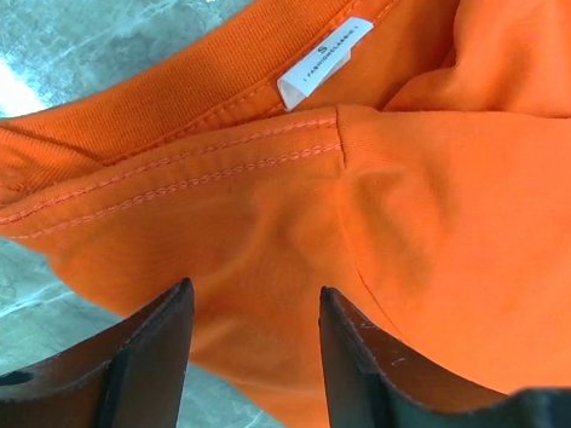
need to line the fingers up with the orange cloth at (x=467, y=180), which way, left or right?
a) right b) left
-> a
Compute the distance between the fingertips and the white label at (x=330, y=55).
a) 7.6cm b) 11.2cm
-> a
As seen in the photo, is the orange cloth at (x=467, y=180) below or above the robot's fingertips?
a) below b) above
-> b
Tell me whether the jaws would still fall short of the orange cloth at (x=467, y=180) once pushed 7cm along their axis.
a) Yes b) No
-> b
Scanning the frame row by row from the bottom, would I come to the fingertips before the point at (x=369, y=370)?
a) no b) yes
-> a
